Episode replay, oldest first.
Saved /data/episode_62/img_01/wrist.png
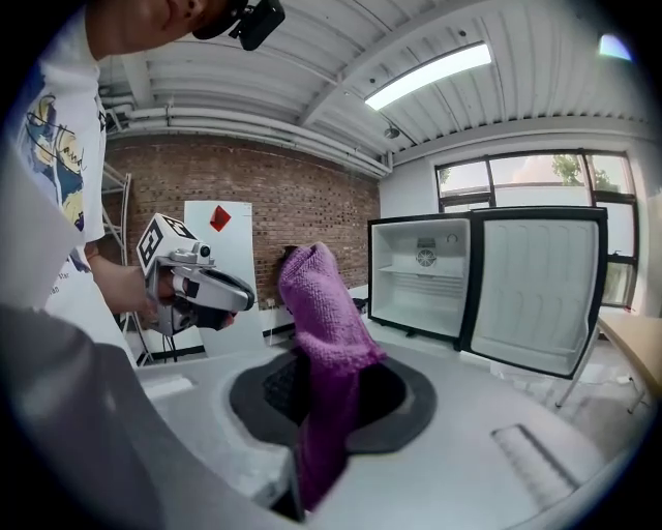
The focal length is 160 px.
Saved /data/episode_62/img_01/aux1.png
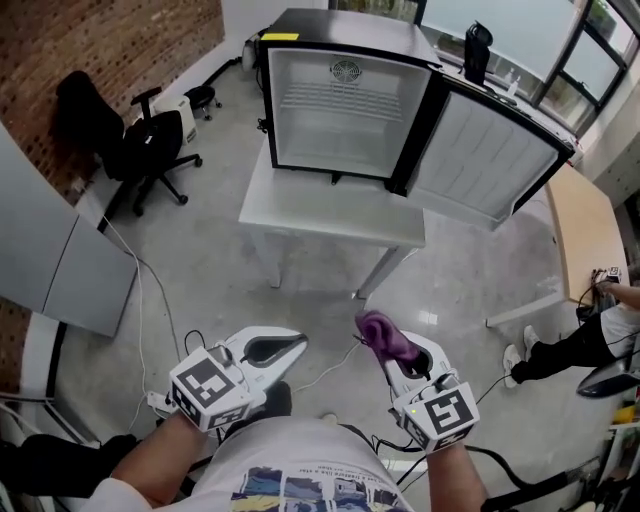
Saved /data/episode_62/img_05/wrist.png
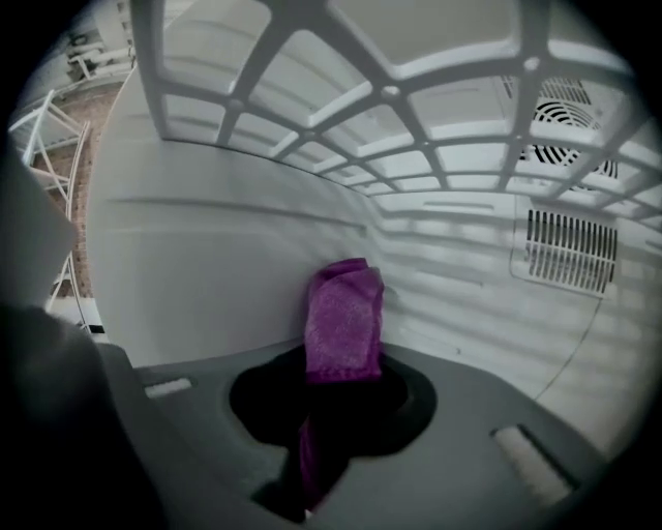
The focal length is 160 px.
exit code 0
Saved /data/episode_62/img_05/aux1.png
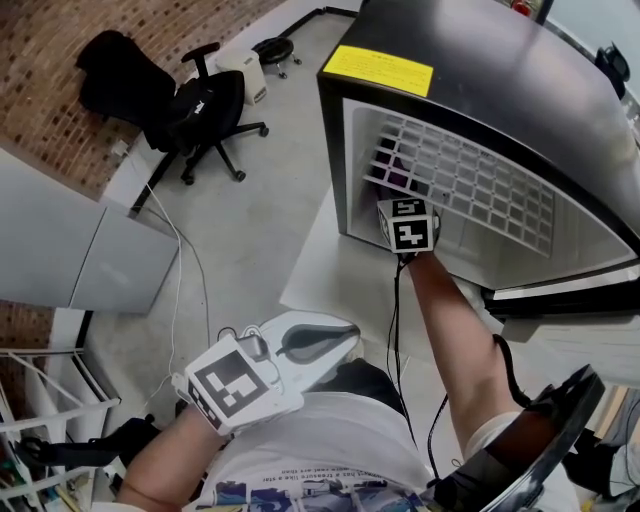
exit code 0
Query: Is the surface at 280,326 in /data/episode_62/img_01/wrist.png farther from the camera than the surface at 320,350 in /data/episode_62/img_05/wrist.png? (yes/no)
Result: yes
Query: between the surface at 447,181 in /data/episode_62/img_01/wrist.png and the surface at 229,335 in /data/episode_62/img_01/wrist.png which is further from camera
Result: the surface at 447,181 in /data/episode_62/img_01/wrist.png
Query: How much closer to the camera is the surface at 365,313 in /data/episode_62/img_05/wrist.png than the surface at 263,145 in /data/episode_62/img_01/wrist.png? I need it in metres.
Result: 1.52 m
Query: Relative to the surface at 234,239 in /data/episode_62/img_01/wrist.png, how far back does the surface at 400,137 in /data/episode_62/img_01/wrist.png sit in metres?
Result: 0.88 m
